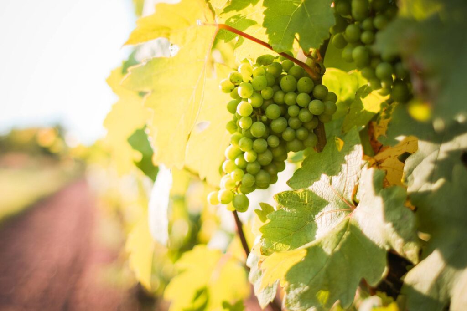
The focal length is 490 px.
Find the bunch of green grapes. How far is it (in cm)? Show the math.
Location: (268, 124)
Endpoints: (229, 202), (297, 65)
Size in the image = √((297 - 229)² + (202 - 65)²) = 153 px
Physical size ≈ 12.9 cm
Distance = focal length · physical size / size in the image = 490 · 12.9 / 153 = 41.3 cm
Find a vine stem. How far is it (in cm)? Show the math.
Location: (270, 47)
Endpoints: (213, 24), (319, 76)
Size in the image = √((319 - 213)² + (76 - 24)²) = 118 px
Physical size ≈ 9.9 cm
Distance = focal length · physical size / size in the image = 490 · 9.9 / 118 = 41.1 cm
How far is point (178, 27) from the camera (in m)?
0.415
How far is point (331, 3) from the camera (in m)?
0.374
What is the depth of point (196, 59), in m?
0.430
